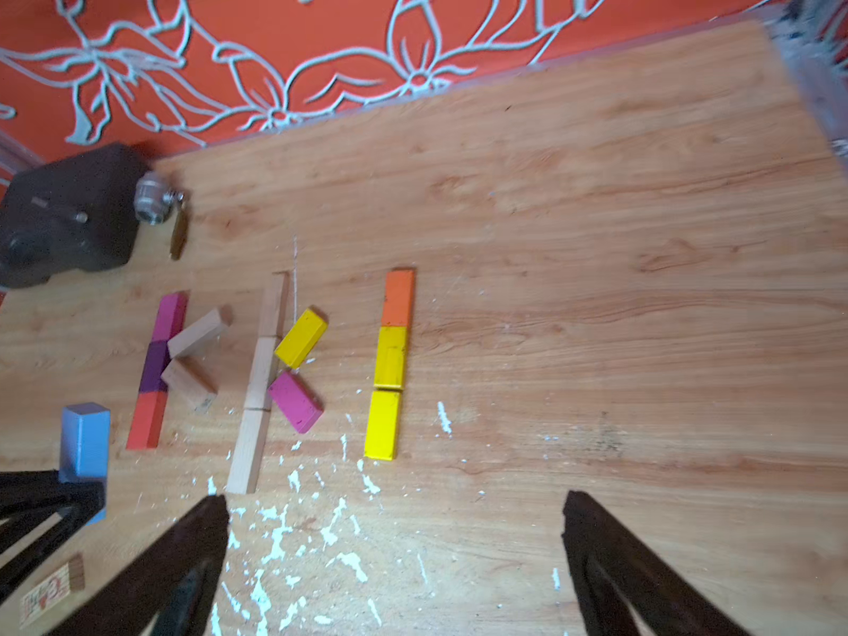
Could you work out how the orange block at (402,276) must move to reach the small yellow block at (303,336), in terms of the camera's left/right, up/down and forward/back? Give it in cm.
Left by 11.1 centimetres / down by 6.2 centimetres / forward by 0.5 centimetres
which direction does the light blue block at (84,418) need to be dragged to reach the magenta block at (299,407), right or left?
Right
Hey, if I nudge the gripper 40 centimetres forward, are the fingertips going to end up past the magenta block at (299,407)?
Yes
